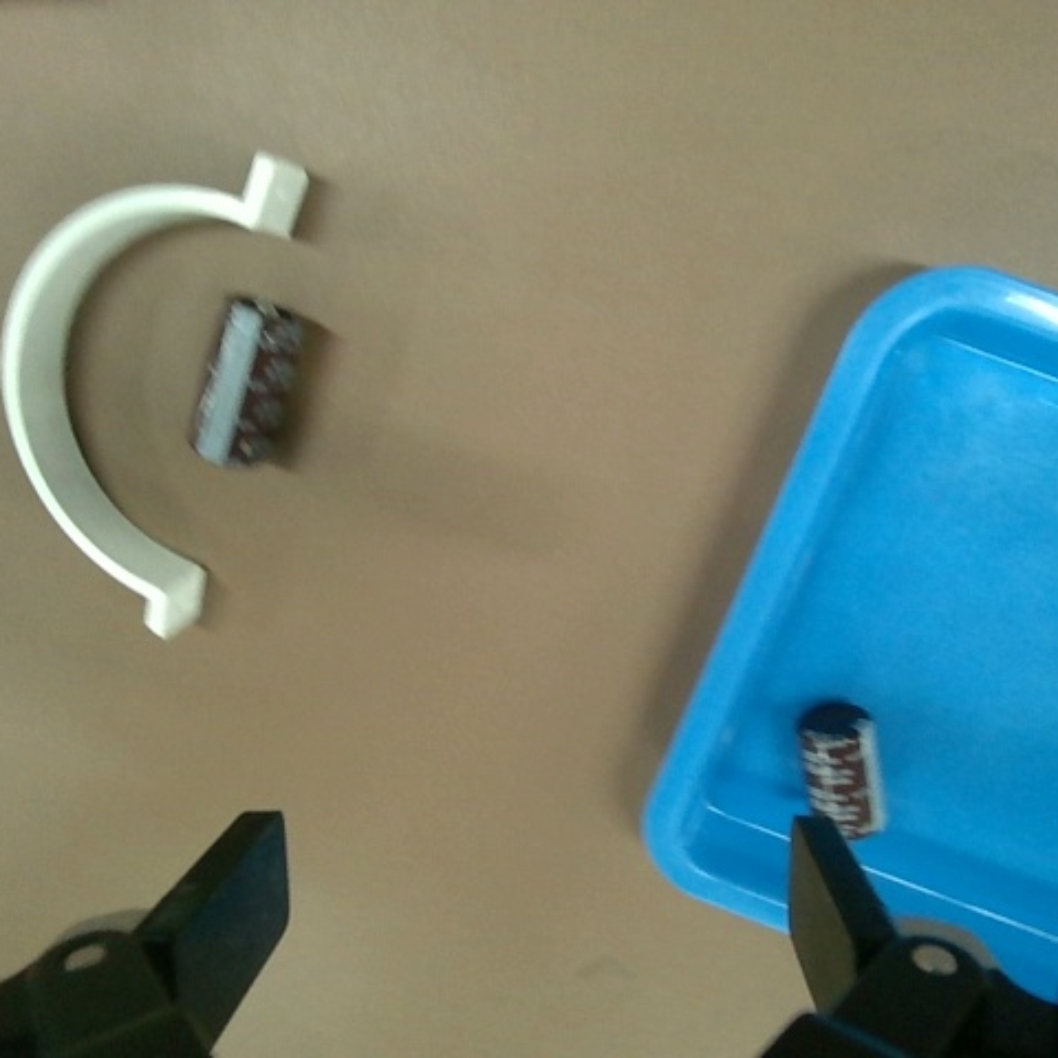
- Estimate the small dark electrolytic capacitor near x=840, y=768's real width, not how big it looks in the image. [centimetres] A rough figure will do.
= 3
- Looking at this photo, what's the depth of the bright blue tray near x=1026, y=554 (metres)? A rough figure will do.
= 0.32
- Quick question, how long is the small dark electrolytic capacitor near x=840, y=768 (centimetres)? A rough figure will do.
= 5
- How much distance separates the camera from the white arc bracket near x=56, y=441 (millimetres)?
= 356
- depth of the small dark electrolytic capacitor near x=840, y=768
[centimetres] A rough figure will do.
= 32
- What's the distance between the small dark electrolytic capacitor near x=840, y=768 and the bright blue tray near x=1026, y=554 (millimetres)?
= 107
